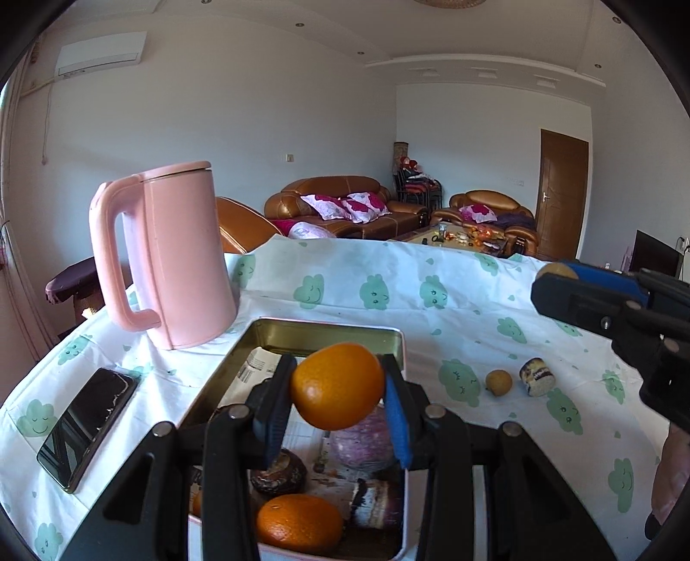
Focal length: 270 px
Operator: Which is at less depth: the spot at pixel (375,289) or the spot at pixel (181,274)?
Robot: spot at pixel (181,274)
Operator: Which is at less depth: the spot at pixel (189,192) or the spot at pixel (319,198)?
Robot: spot at pixel (189,192)
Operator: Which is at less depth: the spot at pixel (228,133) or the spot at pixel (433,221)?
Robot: spot at pixel (228,133)
